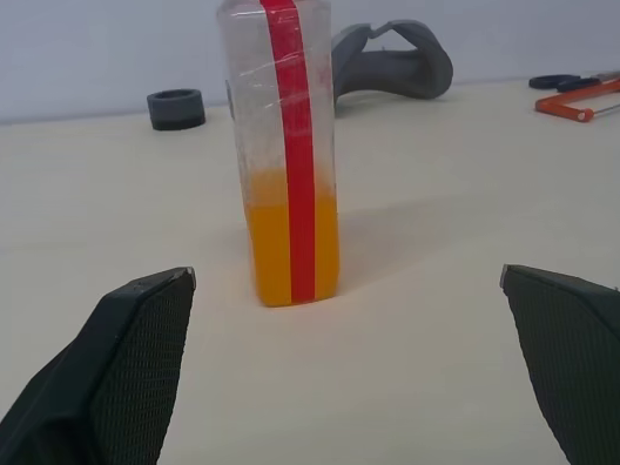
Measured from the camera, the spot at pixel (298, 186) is 0.206 meters away.
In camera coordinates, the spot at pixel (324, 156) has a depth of 0.205 meters.
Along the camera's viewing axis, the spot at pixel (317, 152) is 0.203 meters out.
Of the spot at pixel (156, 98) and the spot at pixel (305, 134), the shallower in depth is the spot at pixel (305, 134).
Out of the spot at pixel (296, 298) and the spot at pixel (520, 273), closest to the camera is the spot at pixel (520, 273).
